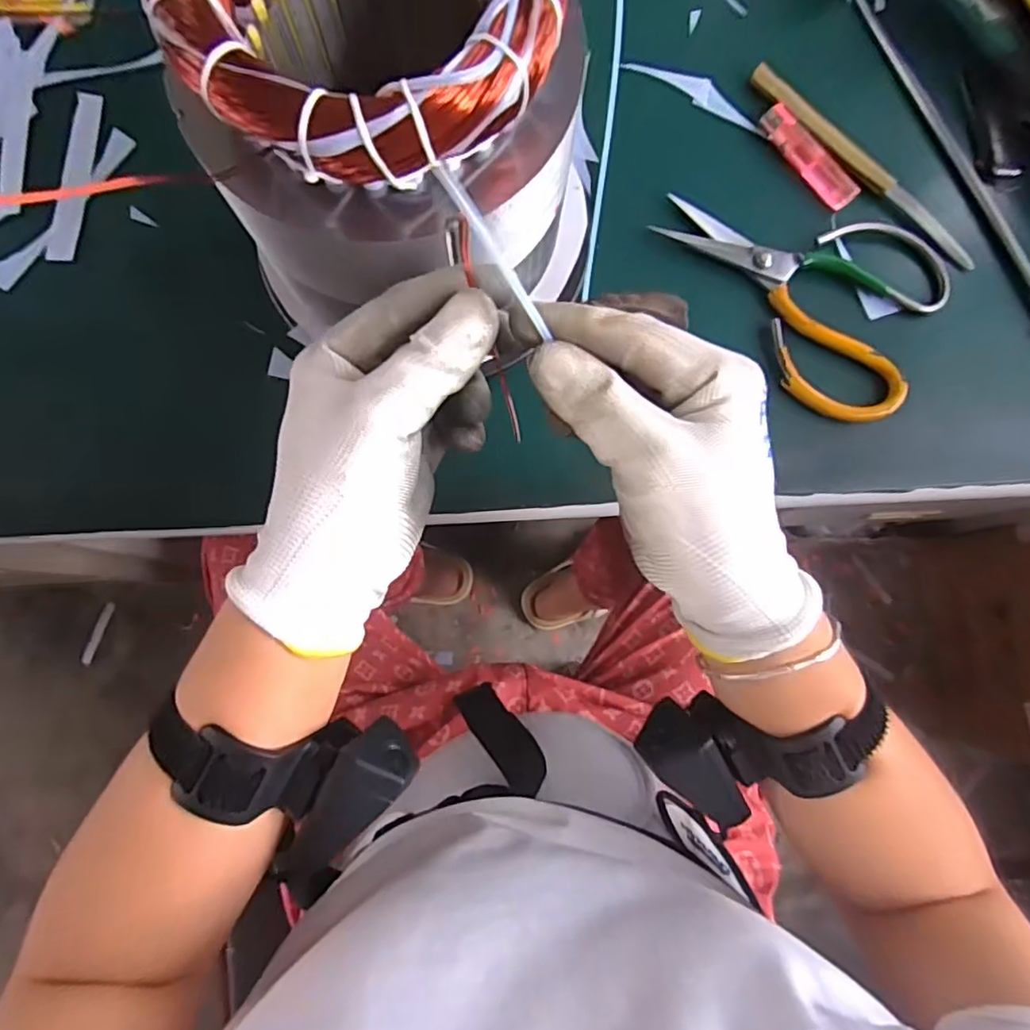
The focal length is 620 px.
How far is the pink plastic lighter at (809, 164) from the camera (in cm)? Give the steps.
Opposite edges: (766, 111), (849, 204)
Real size across the line of sight ≈ 8.0 cm
Apparent size = √((849 - 766)² + (204 - 111)²) = 125 px
Distance = focal length × real size / apparent size = 620 × 8.0 / 125 = 39.7 cm
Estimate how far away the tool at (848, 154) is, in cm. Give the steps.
Opposite edges: (754, 70), (975, 267)
Real size across the line of sight ≈ 19.0 cm
Apparent size = √((975 - 754)² + (267 - 70)²) = 296 px
Distance = focal length × real size / apparent size = 620 × 19.0 / 296 = 39.8 cm
